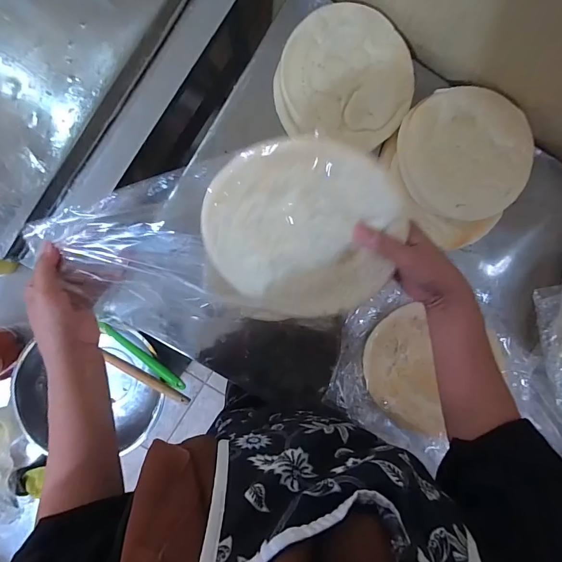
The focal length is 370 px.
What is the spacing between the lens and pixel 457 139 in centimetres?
55.0

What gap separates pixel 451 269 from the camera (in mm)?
366

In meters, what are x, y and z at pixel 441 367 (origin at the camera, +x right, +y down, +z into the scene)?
(0.169, 0.091, 0.390)

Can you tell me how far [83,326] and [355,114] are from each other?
0.473 metres

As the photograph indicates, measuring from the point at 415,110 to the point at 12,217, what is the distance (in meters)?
0.591

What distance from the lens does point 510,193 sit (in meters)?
0.564

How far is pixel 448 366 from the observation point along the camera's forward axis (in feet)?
1.253

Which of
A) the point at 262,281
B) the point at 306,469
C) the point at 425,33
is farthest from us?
the point at 425,33

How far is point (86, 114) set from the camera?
1.677ft

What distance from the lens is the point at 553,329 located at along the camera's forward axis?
617 mm

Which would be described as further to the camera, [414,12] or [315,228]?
[414,12]

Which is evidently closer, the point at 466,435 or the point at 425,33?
the point at 466,435

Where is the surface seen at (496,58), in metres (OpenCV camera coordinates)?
(0.299, -0.309, 0.514)

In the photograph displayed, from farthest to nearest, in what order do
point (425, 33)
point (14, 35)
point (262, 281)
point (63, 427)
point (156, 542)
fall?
point (425, 33), point (14, 35), point (262, 281), point (63, 427), point (156, 542)

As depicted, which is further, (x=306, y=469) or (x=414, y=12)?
(x=414, y=12)

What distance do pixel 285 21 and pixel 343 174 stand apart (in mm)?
394

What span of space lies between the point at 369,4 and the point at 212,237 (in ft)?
1.483

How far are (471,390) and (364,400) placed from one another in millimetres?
248

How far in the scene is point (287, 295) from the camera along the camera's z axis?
0.425m

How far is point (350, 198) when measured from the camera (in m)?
0.346

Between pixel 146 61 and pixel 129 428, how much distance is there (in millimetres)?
654

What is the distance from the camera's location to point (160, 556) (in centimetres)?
19.9

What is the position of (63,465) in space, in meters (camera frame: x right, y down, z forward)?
(-0.199, 0.169, 0.339)
